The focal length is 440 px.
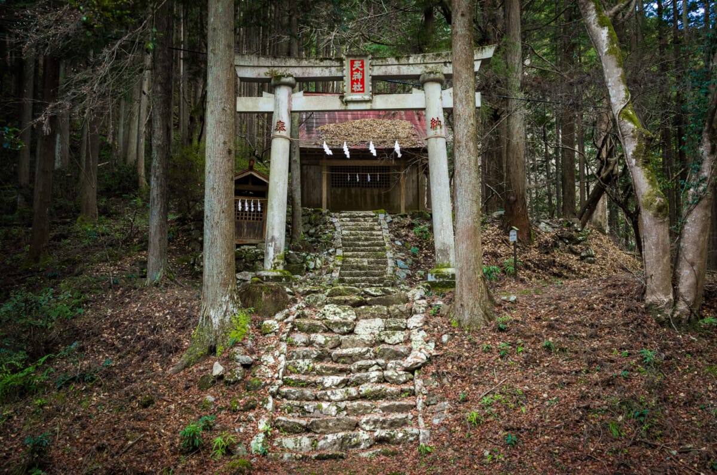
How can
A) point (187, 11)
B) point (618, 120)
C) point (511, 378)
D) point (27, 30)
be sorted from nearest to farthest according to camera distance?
point (511, 378)
point (618, 120)
point (27, 30)
point (187, 11)

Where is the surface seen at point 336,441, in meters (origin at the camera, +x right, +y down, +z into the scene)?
(-0.27, 2.54, 5.54)

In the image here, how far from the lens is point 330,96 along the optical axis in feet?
33.0

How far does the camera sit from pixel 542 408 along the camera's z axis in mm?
5215

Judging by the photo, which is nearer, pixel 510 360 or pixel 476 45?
pixel 510 360

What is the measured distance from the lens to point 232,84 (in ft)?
25.0

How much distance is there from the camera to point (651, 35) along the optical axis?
51.4 ft

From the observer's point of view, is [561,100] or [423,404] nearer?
[423,404]

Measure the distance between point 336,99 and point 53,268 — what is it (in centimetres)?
769

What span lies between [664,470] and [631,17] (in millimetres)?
13889

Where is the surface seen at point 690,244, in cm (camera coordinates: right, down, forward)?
(477, 11, 637)

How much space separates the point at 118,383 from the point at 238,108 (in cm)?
629

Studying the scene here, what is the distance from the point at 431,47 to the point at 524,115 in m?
3.65

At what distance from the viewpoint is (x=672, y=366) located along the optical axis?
5504mm

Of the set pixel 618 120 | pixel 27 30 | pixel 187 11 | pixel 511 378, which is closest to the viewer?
pixel 511 378

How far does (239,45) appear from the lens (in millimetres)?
20219

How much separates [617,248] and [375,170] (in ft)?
29.7

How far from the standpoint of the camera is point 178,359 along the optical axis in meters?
7.00

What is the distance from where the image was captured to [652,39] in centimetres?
1476

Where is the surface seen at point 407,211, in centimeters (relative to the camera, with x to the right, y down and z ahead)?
(194, -103, 1762)

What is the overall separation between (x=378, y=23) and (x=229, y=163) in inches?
299

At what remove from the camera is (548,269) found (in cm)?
1162

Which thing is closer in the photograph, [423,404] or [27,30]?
[423,404]
